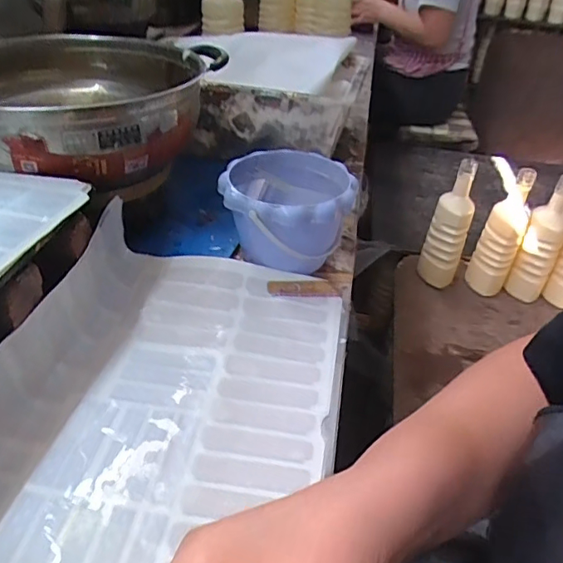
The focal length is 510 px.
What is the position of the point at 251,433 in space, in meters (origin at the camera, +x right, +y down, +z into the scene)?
(-0.026, 0.131, 0.445)

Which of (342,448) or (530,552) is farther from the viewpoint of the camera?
(342,448)

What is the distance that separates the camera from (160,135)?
1.826 ft

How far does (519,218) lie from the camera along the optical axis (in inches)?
42.28

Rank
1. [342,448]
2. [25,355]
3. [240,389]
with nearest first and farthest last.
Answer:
1. [25,355]
2. [240,389]
3. [342,448]

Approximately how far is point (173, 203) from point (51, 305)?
31.2cm

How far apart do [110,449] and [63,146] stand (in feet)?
0.97

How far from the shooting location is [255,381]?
49.4 cm

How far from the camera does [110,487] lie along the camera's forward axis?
1.288 feet

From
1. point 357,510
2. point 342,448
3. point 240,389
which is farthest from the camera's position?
point 342,448

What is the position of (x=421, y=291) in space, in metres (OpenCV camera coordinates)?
(0.297, 0.022, 1.089)

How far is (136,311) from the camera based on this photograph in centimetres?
56.4

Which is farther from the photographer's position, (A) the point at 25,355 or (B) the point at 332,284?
(B) the point at 332,284

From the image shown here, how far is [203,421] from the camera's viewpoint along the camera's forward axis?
0.45 metres

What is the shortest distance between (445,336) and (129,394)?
2.216ft

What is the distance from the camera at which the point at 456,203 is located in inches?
40.20

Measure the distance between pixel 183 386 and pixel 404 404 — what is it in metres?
0.49

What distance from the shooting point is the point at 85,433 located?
439mm

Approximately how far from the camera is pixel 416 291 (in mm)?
1085

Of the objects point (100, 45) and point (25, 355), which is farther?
point (100, 45)

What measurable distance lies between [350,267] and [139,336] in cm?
27.8

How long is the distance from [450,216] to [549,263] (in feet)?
0.72

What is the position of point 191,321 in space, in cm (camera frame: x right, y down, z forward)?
(-9.8, 4.4, 55.6)
